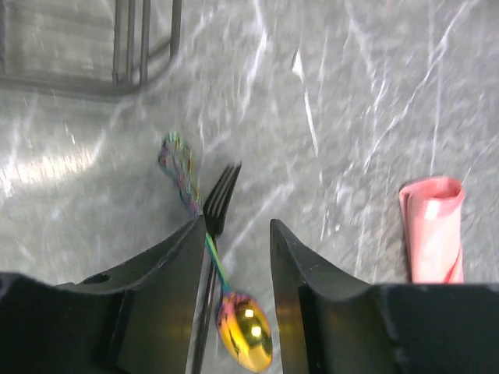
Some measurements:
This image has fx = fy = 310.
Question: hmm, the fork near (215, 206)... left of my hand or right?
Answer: left

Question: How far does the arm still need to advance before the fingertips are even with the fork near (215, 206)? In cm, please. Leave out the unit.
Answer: 7

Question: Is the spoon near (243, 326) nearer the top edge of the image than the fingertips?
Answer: no

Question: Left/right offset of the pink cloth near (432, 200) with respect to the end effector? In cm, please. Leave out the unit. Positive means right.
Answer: 20

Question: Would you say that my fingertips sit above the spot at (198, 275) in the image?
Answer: yes

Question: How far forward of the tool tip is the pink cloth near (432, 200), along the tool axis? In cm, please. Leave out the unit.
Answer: 12

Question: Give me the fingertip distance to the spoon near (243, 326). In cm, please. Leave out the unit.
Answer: 13

